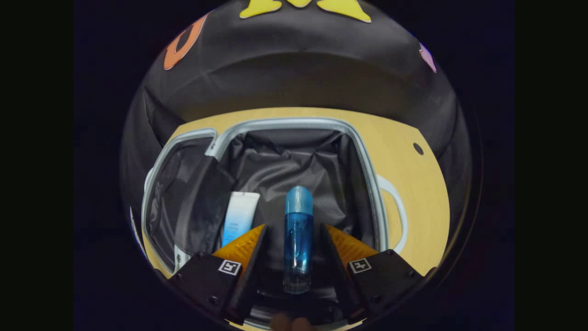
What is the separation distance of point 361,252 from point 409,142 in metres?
0.412

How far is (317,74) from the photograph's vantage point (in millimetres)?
344

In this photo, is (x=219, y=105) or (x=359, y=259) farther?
(x=219, y=105)

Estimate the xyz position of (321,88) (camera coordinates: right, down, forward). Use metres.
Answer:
(0.090, -0.322, 0.386)

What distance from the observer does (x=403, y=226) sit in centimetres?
20.8

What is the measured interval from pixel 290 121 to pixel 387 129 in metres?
0.303

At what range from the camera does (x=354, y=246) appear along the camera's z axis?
0.096 metres

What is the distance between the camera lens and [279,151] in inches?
10.73

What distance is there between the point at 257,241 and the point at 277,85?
46.2cm

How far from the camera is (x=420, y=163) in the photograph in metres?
0.279

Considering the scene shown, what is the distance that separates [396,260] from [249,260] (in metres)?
0.093

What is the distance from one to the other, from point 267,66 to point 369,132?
0.363m

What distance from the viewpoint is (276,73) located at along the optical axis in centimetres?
34.1

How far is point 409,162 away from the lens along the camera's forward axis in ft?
0.937

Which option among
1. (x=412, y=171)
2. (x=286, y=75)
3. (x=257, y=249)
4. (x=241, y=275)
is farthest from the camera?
(x=286, y=75)

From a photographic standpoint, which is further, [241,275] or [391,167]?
[391,167]

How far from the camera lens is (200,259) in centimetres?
6.7

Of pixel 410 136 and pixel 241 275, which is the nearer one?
pixel 241 275

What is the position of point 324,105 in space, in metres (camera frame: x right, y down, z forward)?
(0.106, -0.278, 0.441)

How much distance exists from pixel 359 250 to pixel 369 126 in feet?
1.301

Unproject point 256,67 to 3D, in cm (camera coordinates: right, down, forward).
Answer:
(-10.5, -36.7, 31.2)

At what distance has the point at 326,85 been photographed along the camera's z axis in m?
0.375

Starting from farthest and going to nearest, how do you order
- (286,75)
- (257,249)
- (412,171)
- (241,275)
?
(286,75) → (412,171) → (257,249) → (241,275)
